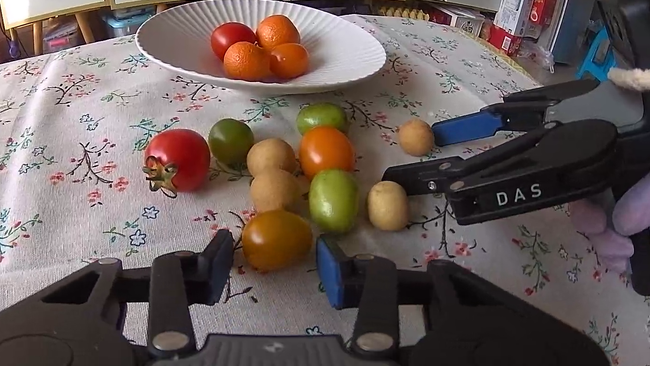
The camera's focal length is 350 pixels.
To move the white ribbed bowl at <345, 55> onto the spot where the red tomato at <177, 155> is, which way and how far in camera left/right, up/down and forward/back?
left 11.4 centimeters; down 9.1 centimeters; back 12.0 centimeters
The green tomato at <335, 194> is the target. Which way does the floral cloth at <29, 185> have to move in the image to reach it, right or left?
right
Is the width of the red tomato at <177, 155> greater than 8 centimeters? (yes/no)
no
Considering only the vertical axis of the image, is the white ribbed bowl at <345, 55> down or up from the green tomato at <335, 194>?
up
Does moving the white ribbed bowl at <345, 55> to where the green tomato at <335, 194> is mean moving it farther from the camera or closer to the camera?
closer
